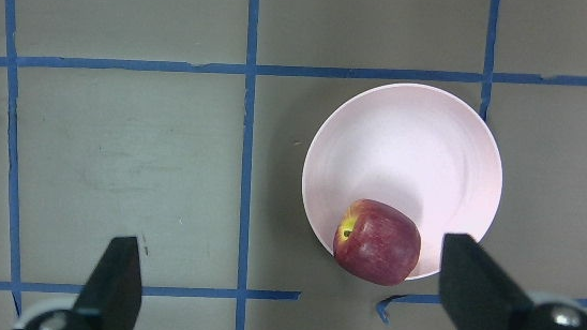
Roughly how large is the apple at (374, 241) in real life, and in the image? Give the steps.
Physical size ~ 7.5 cm
Edge pixels: (340, 224), (415, 262)
Apparent size = sqrt((415 - 340)**2 + (262 - 224)**2) = 84 px
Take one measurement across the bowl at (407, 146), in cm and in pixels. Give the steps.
Physical size ~ 19.7 cm
Edge pixels: (309, 146), (497, 208)
Apparent size = sqrt((497 - 309)**2 + (208 - 146)**2) = 198 px
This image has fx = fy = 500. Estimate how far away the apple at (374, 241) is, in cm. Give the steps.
Depth = focal length * physical size / apparent size = 500 * 7.5 / 84 = 44.6 cm
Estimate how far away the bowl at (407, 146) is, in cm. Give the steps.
Depth = focal length * physical size / apparent size = 500 * 19.7 / 198 = 49.7 cm
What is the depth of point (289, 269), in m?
0.529
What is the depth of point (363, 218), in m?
0.460
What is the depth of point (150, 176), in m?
0.514
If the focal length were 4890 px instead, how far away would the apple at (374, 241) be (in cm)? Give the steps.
Depth = focal length * physical size / apparent size = 4890 * 7.5 / 84 = 436.6 cm
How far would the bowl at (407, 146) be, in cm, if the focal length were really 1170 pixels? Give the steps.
Depth = focal length * physical size / apparent size = 1170 * 19.7 / 198 = 116.4 cm
